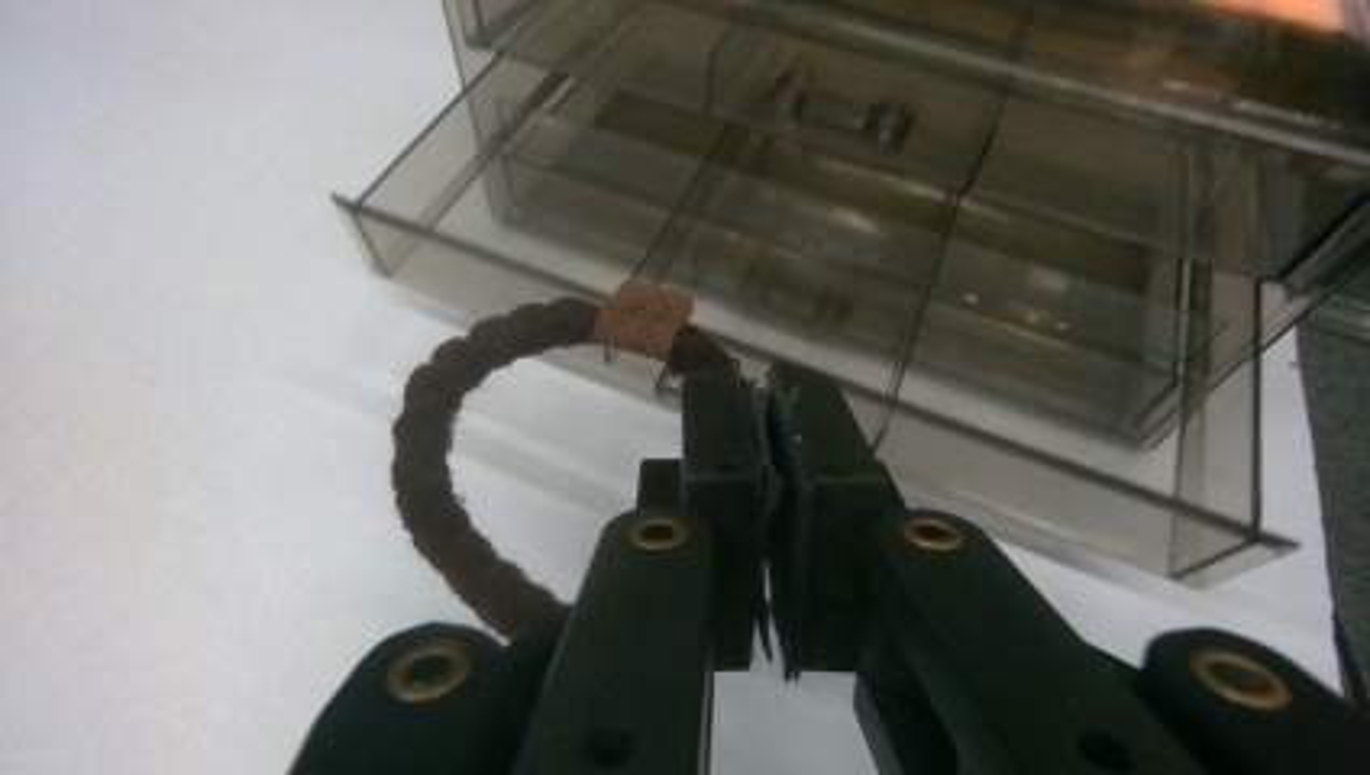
Operator: Looking at the small tan tag at 641,321, how wide is it?
Robot: approx. 0.012 metres
Operator: How far into the scene is the small tan tag at 641,321, counting from the camera?
Robot: approx. 0.102 metres
